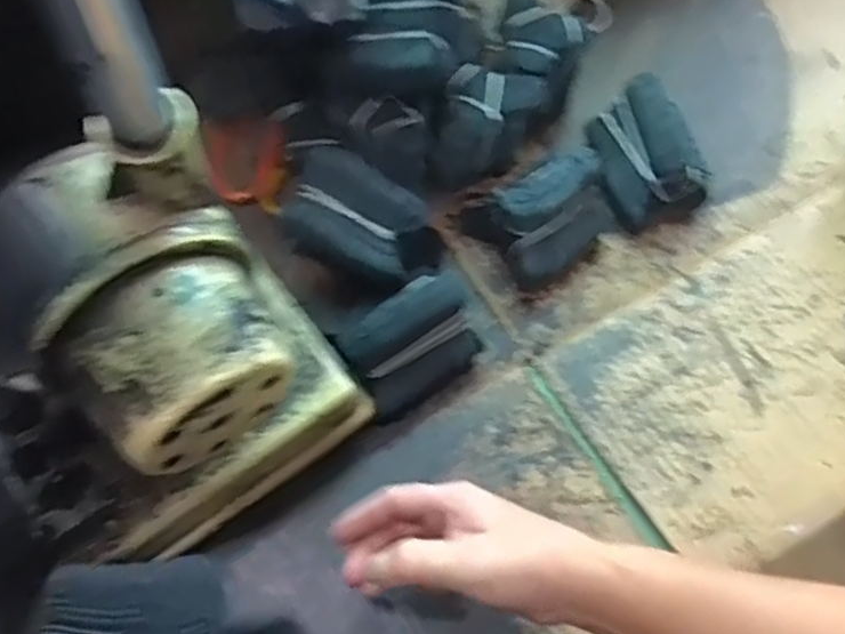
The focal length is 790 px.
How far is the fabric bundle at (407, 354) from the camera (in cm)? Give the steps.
Endpoints: (347, 365), (466, 293)
Actual size ≈ 9.5 cm
Size in the image = √((466 - 347)² + (365 - 293)²) = 139 px
Distance from the camera = focal length · actual size / size in the image = 790 · 9.5 / 139 = 54.0 cm
